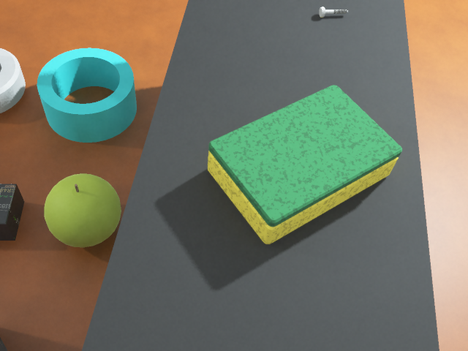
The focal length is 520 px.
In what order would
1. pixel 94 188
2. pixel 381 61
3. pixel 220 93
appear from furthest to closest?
pixel 94 188 > pixel 381 61 > pixel 220 93

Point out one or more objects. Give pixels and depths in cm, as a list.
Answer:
- bolt [325, 12]: 39.3 cm

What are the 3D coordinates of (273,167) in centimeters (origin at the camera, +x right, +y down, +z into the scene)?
(2.1, -0.4, 27.9)

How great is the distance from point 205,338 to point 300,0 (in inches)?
10.85

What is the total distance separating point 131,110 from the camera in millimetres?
615

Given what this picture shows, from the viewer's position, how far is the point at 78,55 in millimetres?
618

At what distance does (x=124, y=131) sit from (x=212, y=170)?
13.60 inches

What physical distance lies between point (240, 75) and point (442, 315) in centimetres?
32.6

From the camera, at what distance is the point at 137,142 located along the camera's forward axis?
609 mm

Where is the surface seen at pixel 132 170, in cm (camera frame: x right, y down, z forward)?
(-11.3, -0.6, 58.6)

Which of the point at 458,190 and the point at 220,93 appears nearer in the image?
the point at 220,93

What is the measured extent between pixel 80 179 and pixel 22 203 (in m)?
0.092

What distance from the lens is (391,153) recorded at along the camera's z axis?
29.1 centimetres

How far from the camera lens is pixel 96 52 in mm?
623

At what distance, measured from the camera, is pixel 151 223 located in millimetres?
282

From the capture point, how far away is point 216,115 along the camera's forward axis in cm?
33.1

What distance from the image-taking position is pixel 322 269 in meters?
0.273

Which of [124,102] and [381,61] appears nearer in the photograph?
[381,61]
